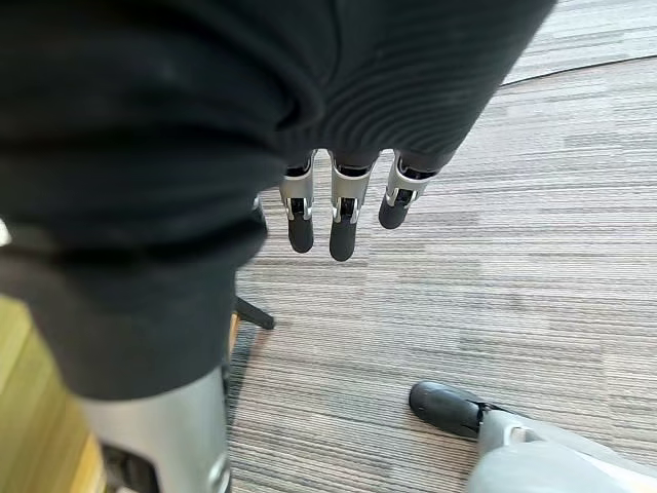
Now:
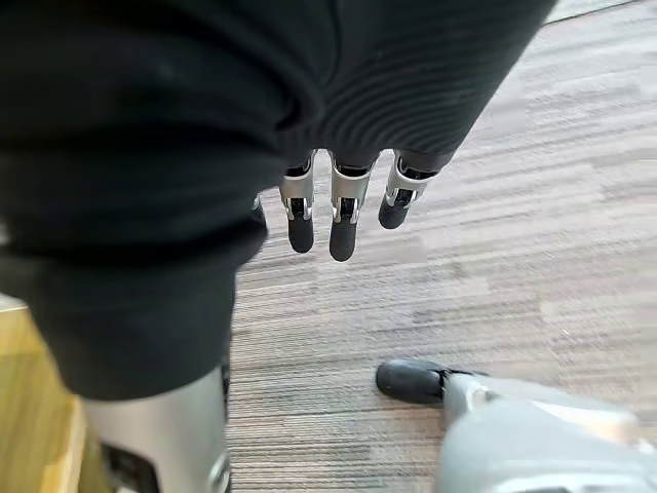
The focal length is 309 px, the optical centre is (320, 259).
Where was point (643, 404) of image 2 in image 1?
out of view
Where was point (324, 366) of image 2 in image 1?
[359, 373]
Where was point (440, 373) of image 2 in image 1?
[480, 405]
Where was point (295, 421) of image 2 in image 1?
[320, 420]
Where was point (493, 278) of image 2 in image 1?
[554, 318]
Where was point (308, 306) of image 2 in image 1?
[351, 310]
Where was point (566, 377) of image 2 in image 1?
[619, 438]
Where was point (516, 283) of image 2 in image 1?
[580, 328]
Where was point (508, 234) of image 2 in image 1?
[579, 274]
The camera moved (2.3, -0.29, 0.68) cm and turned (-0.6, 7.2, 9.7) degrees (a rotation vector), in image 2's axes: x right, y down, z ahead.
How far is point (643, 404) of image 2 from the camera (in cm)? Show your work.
Match in image 1: out of view, so can't triangulate
Depth by eye ≈ 42.5 cm
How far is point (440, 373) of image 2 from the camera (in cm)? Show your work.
Match in image 1: (480, 405)
Lens distortion: small
Corrected for the turn = (480, 405) rotated by (0.6, -7.2, -9.7) degrees = (453, 369)
Shift in x = 453 − 440 = 13 px
Pixels from centre = 453 − 320 = 133 px
Depth = (focal length × move right − pixels from centre × move ahead) ÷ shift = (309 × 2.3 − 133 × 0.68) ÷ 13 = (710.7 − 90.44) ÷ 13 = 620.26 ÷ 13 = 47.7 cm
